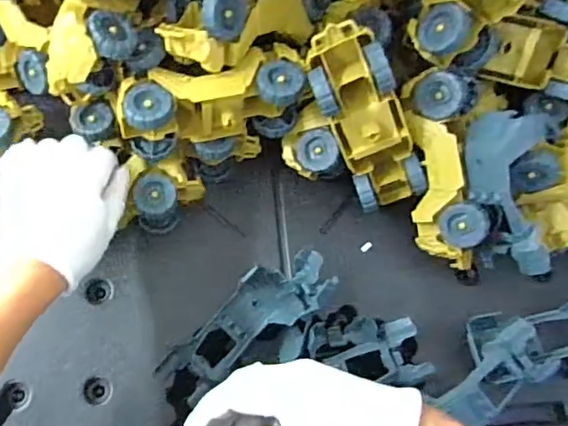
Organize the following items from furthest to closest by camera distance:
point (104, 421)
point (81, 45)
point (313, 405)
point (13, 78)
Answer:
point (13, 78), point (104, 421), point (81, 45), point (313, 405)

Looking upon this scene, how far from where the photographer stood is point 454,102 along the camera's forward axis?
464 millimetres

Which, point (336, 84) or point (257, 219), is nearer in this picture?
point (336, 84)

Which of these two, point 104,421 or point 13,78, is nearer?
point 104,421

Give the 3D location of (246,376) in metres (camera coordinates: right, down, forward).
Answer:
(-0.026, 0.107, 0.340)

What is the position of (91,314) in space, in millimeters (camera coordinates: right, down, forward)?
(-179, 94, 466)

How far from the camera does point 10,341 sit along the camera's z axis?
0.325 meters

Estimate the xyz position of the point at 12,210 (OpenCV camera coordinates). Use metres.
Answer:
(-0.211, -0.002, 0.388)

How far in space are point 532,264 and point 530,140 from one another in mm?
104

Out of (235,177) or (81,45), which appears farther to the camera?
(235,177)

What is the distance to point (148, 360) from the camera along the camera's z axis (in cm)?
45.9

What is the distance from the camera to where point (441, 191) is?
48.1 cm

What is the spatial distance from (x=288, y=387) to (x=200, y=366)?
150mm

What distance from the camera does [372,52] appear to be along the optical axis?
42.6 centimetres

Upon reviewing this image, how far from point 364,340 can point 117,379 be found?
222 millimetres

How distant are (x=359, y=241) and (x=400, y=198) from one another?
56mm

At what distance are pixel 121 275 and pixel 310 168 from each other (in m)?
0.202

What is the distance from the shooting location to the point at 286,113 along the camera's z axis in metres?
0.502

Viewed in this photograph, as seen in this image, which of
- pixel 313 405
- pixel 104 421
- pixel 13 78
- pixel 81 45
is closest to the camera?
pixel 313 405

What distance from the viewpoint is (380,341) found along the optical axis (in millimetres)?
484

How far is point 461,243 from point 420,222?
3.8cm

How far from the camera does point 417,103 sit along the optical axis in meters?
0.484

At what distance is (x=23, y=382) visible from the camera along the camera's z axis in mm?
435
